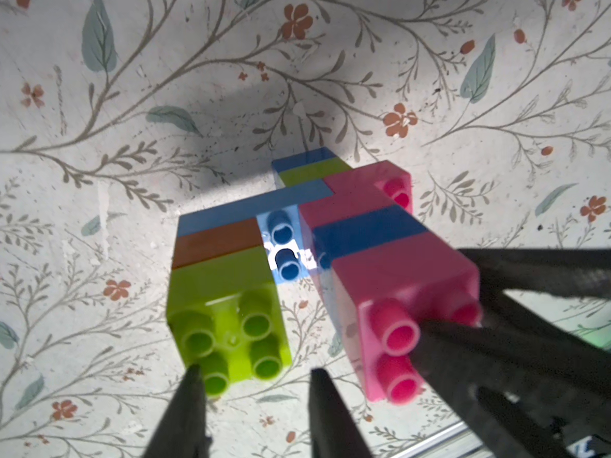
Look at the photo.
How much left-right adjustment before the fingers are lined up with the lime brick at (x=223, y=304)?
Answer:
Left by 1.2 cm
How far forward must the end effector still travel before its fingertips come level with the lime brick at (x=223, y=304)?
Answer:
Approx. 1.0 cm
From the gripper's perspective, how far above or below its aim is the lime brick at (x=223, y=304)?
Answer:
Up by 1.8 cm
